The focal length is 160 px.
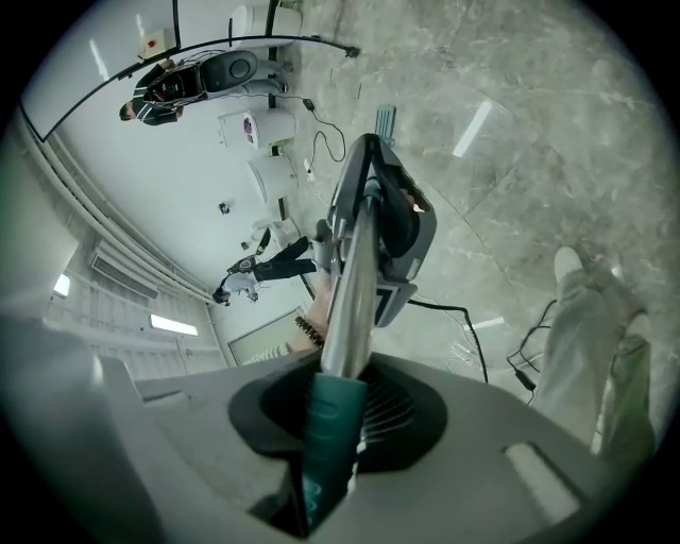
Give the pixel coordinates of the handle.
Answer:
(345, 304)

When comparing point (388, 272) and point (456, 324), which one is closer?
point (388, 272)

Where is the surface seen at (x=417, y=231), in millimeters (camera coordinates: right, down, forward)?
(63, -33, 124)

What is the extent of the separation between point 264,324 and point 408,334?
11.465 feet

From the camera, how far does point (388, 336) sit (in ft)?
4.828

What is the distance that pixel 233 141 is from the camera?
1262mm

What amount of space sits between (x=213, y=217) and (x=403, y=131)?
2953 mm

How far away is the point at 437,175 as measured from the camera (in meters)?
0.529

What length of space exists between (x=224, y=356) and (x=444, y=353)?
172.89 inches

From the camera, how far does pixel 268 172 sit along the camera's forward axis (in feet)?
5.332

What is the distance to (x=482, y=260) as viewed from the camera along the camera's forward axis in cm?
51.6

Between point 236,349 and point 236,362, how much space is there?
1.105 feet

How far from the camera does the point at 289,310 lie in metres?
3.795

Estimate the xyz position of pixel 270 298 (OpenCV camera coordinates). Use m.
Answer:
(-1.739, 0.652, 3.710)

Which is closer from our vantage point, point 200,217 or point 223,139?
point 223,139

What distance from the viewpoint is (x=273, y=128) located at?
1.158 m

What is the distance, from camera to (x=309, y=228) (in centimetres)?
219.2
